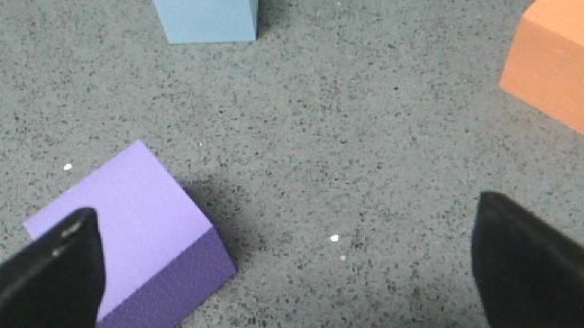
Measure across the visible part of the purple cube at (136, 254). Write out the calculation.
Real size ~ 8.3 cm
Opposite edges: (81, 180), (184, 318)
Size in the image = sqrt((184 - 81)**2 + (318 - 180)**2) = 172 px
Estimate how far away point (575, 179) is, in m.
0.297
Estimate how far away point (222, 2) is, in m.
0.346
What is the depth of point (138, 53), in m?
0.378
